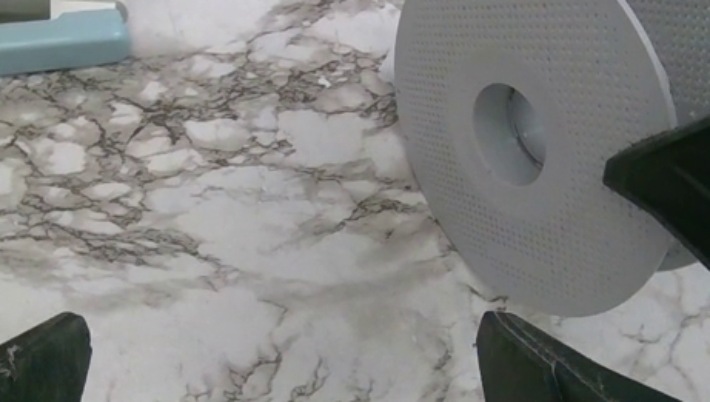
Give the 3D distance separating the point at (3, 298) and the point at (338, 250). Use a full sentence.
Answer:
In the real scene, the point at (3, 298) and the point at (338, 250) are separated by 0.189 meters, point to point.
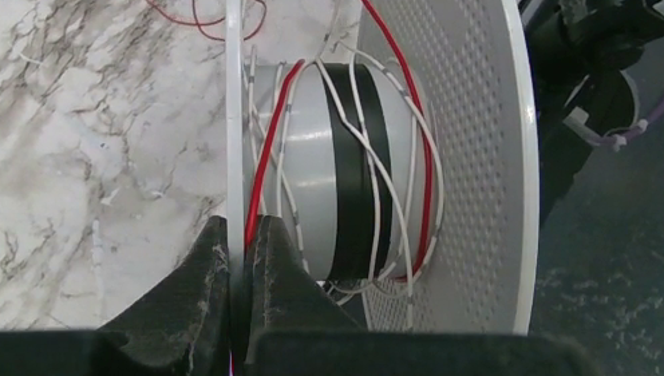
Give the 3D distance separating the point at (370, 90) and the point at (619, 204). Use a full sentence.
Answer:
In the real scene, the point at (370, 90) and the point at (619, 204) are separated by 0.455 meters, point to point.
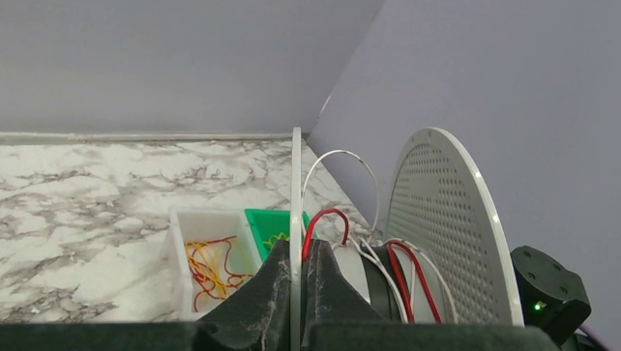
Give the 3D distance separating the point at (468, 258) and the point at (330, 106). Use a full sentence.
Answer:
In the real scene, the point at (468, 258) and the point at (330, 106) are separated by 0.938 meters, point to point.
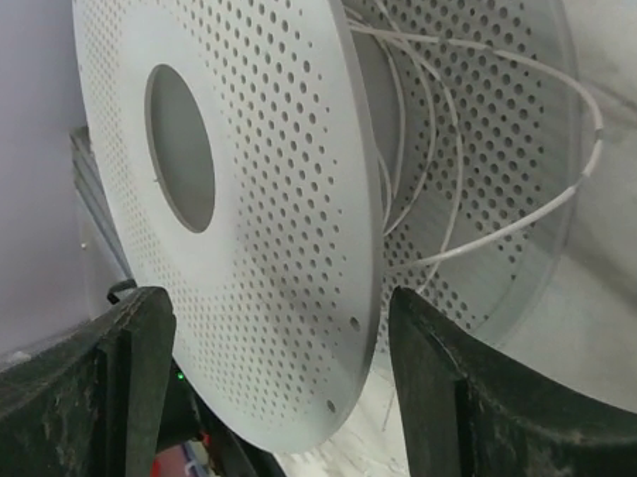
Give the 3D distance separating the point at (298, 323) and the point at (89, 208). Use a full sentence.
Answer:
In the real scene, the point at (298, 323) and the point at (89, 208) are separated by 0.509 meters, point to point.
